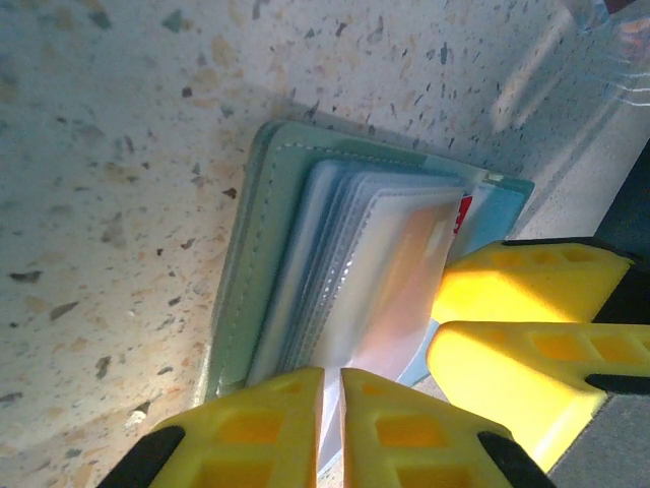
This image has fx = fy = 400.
**How much farther than the surface at column 248, row 66 is the surface at column 174, row 411 from the camera?**
0.9 inches

**Camera-wise, the surface at column 180, row 390 or the surface at column 530, row 469, which is closer?**
the surface at column 530, row 469

**Next, the distance between the surface at column 70, row 464 and the surface at column 248, row 66.**
2.9 inches

